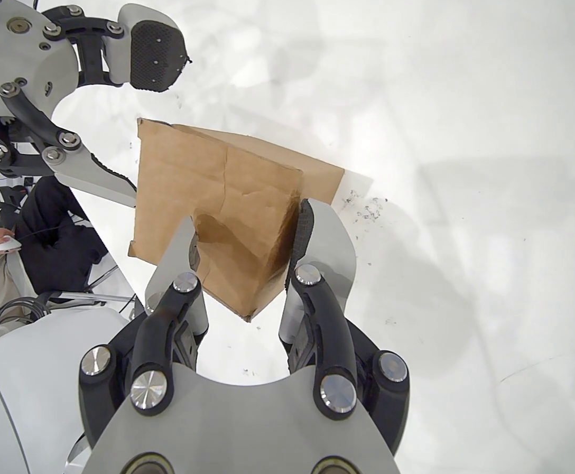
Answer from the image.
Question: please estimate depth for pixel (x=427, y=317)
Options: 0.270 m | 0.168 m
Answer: 0.168 m

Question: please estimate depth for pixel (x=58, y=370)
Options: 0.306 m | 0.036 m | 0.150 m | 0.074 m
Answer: 0.306 m

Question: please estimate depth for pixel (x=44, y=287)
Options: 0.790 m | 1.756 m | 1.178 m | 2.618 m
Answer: 0.790 m

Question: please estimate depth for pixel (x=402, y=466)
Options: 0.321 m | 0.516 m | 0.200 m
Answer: 0.200 m

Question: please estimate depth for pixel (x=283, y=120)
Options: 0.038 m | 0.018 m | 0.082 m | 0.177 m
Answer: 0.177 m

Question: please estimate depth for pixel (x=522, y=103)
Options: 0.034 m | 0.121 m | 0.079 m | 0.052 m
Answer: 0.121 m

